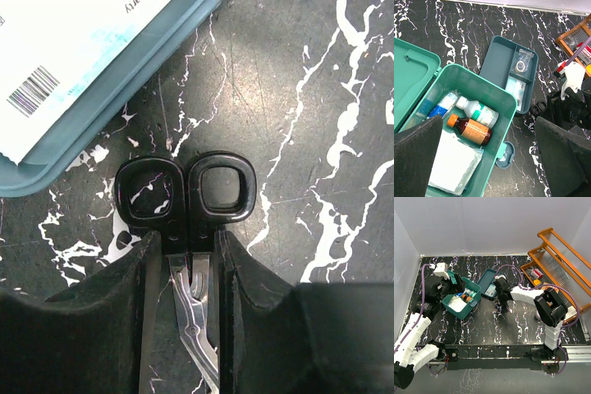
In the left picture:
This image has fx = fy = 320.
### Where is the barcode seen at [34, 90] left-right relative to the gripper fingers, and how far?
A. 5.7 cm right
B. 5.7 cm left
B

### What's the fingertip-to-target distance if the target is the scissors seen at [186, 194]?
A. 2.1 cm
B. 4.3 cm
A

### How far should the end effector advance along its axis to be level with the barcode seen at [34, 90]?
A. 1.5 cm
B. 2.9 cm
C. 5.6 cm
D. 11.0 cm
B

